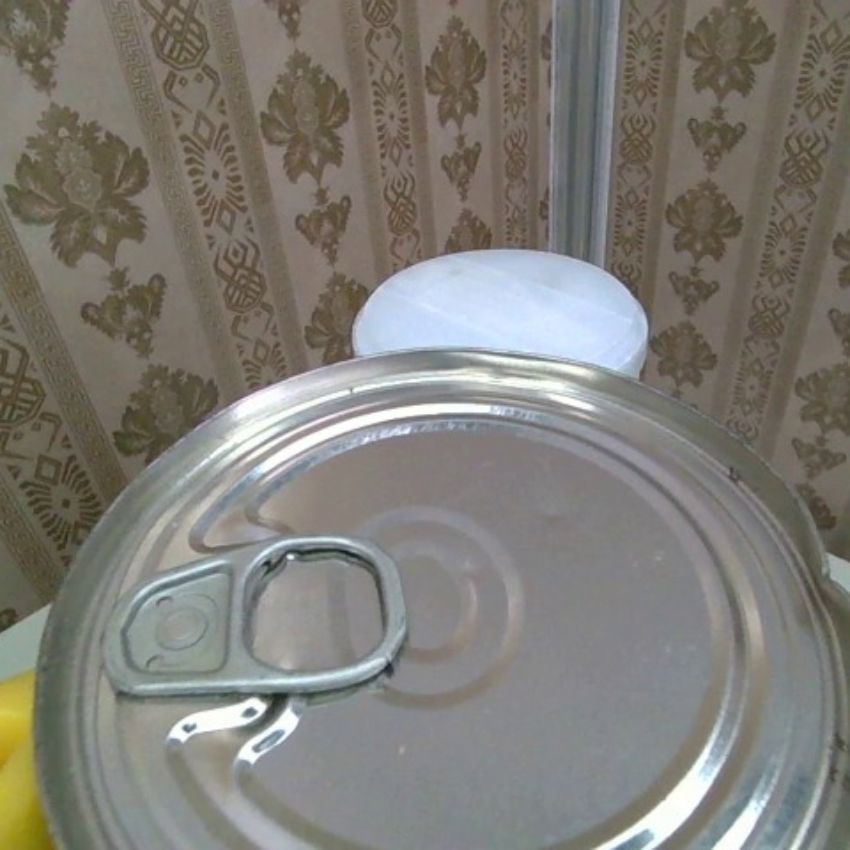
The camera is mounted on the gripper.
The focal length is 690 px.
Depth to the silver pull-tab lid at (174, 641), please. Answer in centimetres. 7.0 centimetres
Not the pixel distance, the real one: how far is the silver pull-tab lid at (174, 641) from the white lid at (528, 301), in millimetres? 131 millimetres
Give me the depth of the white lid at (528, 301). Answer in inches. 7.1 inches
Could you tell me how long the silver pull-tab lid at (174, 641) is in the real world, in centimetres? 3.1 centimetres
